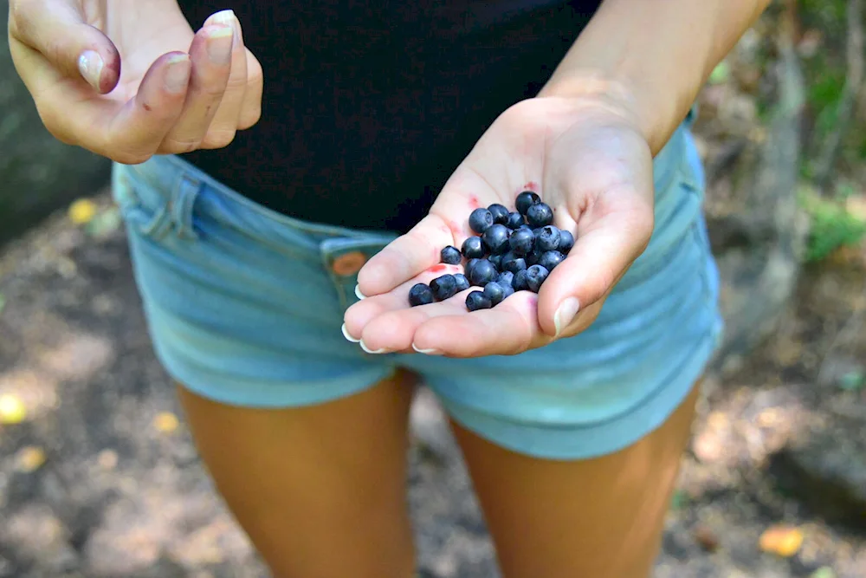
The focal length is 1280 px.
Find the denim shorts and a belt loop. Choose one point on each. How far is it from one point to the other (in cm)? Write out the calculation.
Denim shorts: pixel (303, 285), depth ≈ 90.8 cm
Belt loop: pixel (184, 206), depth ≈ 88.8 cm
Offset across the image ≈ 9.7 cm
Depth offset = 90.8 − 88.8 = 2.0 cm
Total distance = √(offset across the image² + depth offset²) = √(9.7² + 2.0²) = 9.9 cm
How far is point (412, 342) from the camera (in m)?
0.764
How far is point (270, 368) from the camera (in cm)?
93.9
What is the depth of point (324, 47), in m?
0.858
